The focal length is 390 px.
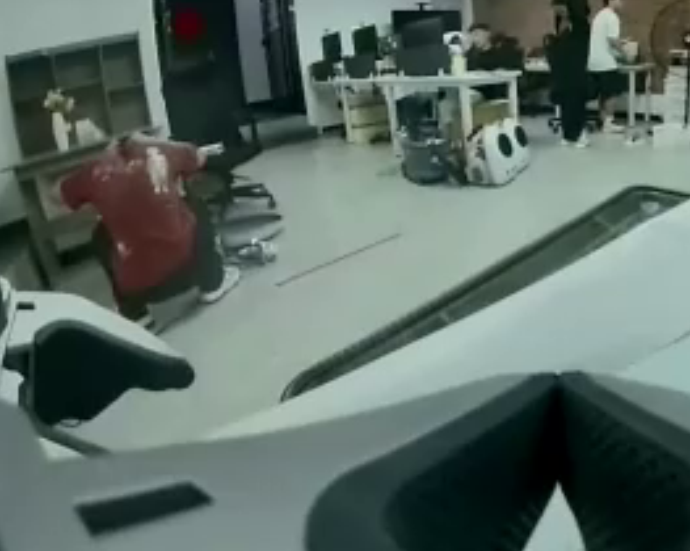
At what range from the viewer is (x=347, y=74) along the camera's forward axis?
4.31 m

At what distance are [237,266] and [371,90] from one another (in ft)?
10.19

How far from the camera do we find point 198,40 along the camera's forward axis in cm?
577.5

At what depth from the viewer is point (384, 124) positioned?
458.0cm

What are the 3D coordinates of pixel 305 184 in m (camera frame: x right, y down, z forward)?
(-0.347, -0.729, 3.482)

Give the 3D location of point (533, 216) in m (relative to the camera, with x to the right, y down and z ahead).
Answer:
(1.005, -0.303, 2.009)

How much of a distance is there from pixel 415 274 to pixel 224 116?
2.14 m

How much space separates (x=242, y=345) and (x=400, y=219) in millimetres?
1176

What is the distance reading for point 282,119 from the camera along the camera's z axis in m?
5.92

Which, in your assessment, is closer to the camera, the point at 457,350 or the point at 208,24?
the point at 457,350

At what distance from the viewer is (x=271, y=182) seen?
373.8 centimetres

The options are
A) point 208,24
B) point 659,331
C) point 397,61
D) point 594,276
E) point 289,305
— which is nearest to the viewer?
point 659,331

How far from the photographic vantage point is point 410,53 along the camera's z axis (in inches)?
116.40

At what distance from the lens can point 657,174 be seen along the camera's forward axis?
211.6cm

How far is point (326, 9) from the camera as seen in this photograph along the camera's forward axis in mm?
5108

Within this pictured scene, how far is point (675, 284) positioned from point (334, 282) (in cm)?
167.7

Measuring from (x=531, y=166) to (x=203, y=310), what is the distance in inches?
94.60

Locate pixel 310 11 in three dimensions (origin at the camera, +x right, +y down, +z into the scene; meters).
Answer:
(-0.768, -3.477, 5.080)

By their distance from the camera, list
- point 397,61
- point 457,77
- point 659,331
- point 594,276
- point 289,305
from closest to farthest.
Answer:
point 659,331 → point 594,276 → point 289,305 → point 457,77 → point 397,61

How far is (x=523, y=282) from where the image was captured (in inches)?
16.63

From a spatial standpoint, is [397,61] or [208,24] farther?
[208,24]

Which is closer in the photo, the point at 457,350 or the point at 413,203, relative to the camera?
the point at 457,350

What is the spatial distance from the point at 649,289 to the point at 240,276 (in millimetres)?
2038
